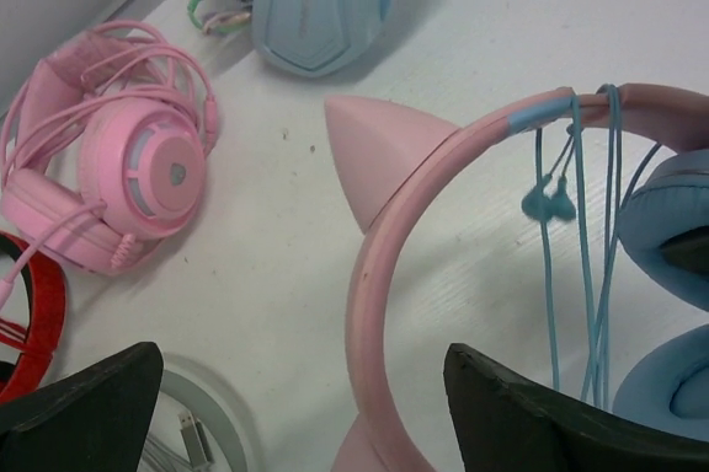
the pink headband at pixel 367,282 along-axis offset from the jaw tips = 2.2 centimeters
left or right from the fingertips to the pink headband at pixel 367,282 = Right
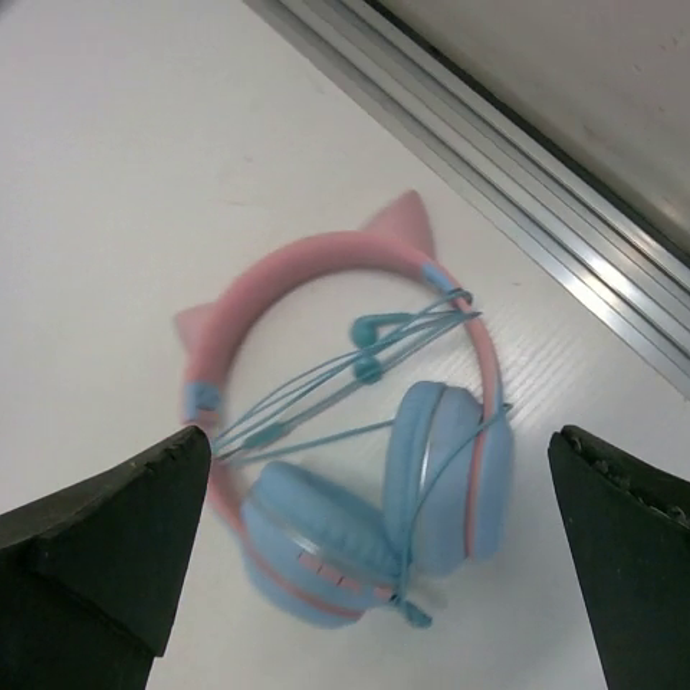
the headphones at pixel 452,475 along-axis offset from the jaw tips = 3.7 centimeters
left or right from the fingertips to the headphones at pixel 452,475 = Right
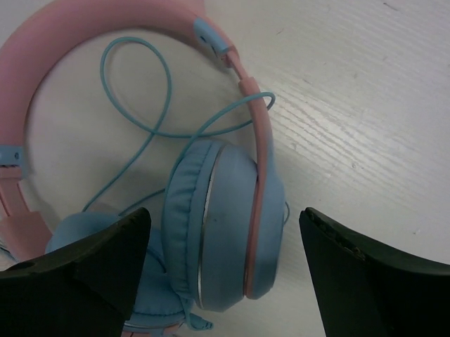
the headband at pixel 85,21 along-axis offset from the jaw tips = 9.6 centimeters
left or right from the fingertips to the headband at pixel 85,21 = Left
